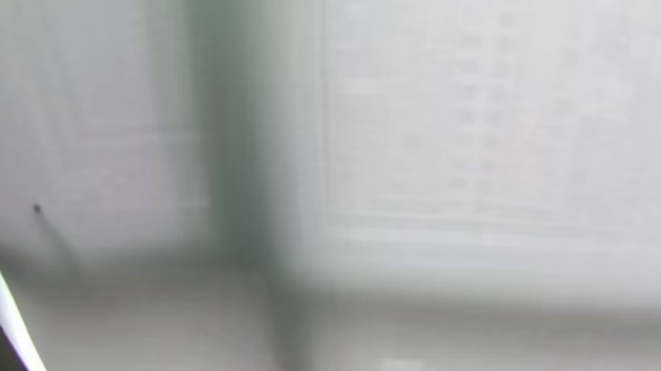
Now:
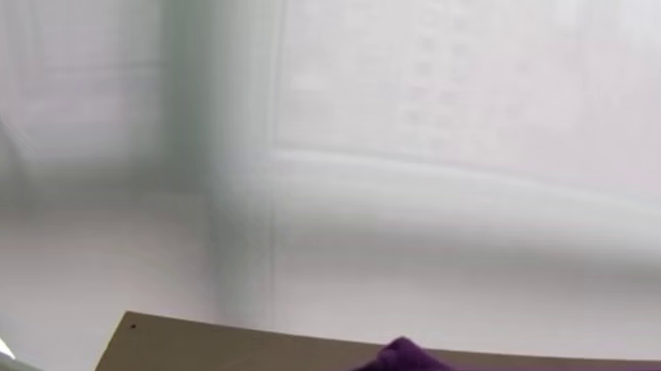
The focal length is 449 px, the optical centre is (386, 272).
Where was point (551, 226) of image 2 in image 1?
[611, 293]
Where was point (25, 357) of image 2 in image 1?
out of view
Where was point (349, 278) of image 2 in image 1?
[413, 351]
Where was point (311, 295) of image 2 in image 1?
[375, 367]
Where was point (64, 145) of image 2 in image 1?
[114, 237]
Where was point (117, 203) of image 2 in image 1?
[176, 289]
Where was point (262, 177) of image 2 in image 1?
[320, 265]
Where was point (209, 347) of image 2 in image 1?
out of view
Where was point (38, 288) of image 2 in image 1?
[103, 360]
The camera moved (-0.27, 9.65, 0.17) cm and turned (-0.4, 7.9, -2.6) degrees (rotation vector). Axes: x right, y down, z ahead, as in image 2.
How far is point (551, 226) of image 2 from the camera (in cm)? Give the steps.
Match in image 1: (611, 293)
Lens distortion: too large to triangulate
Depth by eye ≈ 56.6 cm
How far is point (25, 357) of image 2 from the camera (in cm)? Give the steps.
Match in image 1: out of view, so can't triangulate
Depth by eye ≈ 67.5 cm
